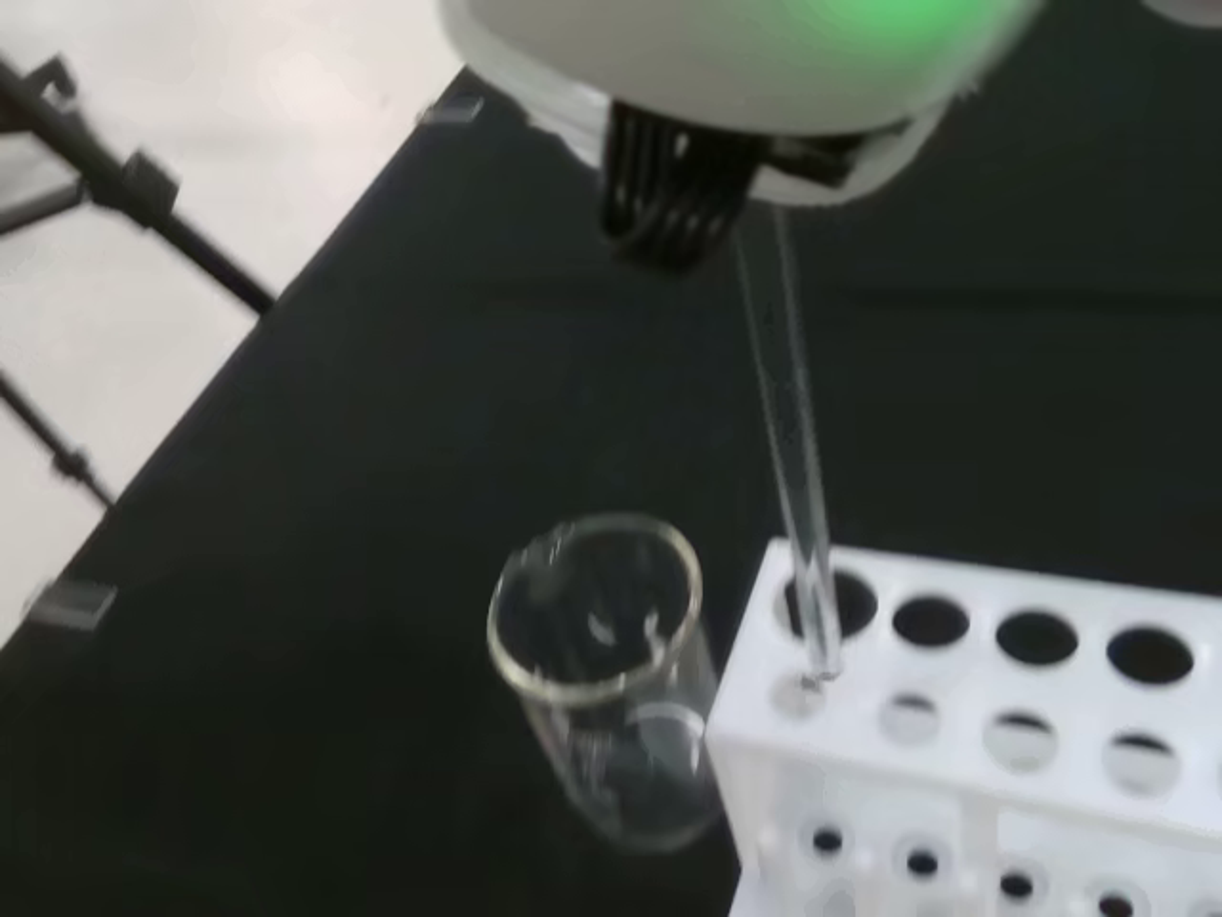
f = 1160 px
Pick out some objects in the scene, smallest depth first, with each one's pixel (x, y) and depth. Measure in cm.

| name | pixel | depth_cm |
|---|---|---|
| clear glass beaker | [594, 625] | 39.5 |
| black tripod | [39, 104] | 66.8 |

